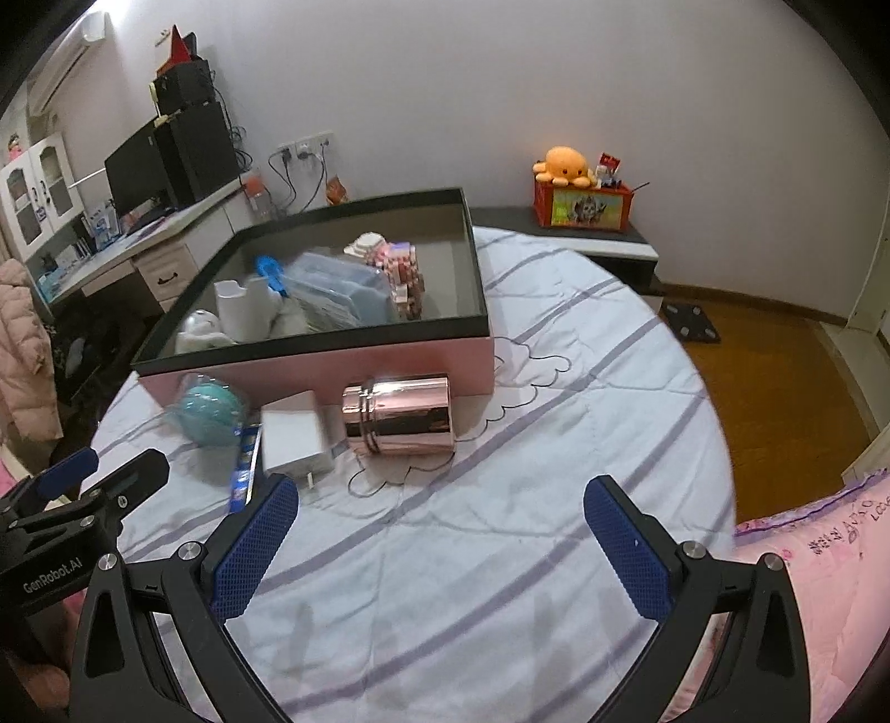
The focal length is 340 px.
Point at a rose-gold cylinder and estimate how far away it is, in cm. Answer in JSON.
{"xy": [390, 415], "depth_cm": 16.5}
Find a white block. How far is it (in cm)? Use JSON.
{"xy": [295, 440], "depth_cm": 18.1}
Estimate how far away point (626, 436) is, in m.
0.176
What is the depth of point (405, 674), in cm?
10.8
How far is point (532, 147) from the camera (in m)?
0.993
